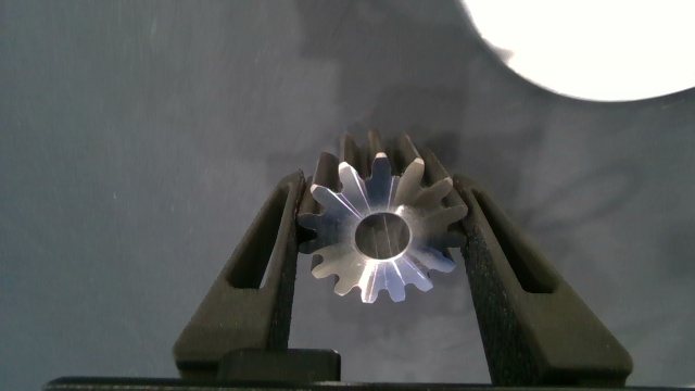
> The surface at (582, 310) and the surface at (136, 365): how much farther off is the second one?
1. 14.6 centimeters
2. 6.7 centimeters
1
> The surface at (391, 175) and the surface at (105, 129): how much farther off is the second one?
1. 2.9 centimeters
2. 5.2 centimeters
2
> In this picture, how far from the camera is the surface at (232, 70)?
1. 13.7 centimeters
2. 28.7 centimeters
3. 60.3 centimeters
1
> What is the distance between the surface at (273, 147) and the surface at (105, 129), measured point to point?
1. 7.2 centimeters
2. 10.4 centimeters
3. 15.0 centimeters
1
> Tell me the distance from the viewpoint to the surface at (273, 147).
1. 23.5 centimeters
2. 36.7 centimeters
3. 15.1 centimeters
3
